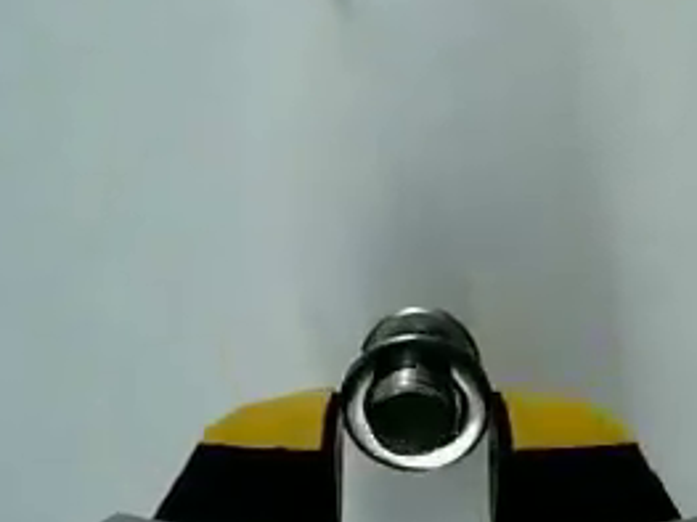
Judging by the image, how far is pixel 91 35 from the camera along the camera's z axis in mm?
204

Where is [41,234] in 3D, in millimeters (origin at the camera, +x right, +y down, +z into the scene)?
(-129, -5, 210)

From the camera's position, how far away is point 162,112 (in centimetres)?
19.9

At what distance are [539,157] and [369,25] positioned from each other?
76 mm

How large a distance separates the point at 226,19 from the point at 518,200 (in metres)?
0.126

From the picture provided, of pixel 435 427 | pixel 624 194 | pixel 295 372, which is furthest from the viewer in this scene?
pixel 295 372

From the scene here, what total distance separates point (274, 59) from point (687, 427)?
20.3 cm

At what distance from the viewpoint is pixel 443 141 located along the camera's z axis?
7.19 inches

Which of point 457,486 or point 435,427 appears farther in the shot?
point 457,486

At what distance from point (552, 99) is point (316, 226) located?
0.092 meters

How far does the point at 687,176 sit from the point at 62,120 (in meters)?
0.243

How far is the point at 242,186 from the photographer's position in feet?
0.638

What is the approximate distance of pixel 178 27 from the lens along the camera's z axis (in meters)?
0.197

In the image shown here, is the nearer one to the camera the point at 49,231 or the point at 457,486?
the point at 457,486

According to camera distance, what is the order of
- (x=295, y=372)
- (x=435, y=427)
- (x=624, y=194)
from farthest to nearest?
(x=295, y=372)
(x=624, y=194)
(x=435, y=427)

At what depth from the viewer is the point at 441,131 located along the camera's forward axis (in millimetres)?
182

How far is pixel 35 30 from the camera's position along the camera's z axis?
0.686ft

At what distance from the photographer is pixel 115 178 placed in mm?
203

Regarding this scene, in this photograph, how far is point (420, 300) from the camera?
18.6cm

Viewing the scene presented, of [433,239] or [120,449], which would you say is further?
[120,449]

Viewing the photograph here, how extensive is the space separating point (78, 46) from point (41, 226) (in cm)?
7.7

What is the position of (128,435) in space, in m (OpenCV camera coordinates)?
(-0.088, 0.073, 0.206)

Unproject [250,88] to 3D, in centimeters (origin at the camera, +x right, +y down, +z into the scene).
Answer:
(-3.6, -6.1, 19.3)
